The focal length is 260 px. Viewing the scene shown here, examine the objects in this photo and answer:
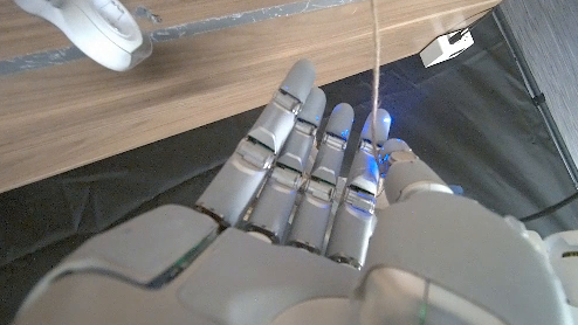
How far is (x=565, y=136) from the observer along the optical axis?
152.3 centimetres

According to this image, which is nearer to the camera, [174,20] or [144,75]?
[174,20]

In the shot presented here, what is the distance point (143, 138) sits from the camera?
0.483m

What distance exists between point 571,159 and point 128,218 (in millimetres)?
1224

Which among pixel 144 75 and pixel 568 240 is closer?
pixel 568 240

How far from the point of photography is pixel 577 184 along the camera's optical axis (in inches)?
29.11

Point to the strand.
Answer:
[377, 53]

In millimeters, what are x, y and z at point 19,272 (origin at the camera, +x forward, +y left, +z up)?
(444, 415, -162)

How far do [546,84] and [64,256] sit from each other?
2.393 m

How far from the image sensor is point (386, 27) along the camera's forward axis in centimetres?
50.9

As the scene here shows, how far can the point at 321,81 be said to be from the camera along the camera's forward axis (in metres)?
0.616

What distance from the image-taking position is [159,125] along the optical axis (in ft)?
1.532

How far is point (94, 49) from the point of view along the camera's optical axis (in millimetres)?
205

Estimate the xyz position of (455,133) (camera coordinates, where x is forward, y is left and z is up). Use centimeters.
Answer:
(72.0, -49.1, 7.8)

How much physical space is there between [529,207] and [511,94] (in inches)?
13.39

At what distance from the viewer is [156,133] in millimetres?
489

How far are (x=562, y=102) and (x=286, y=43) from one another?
206.4 cm

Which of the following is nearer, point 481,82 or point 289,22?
point 289,22
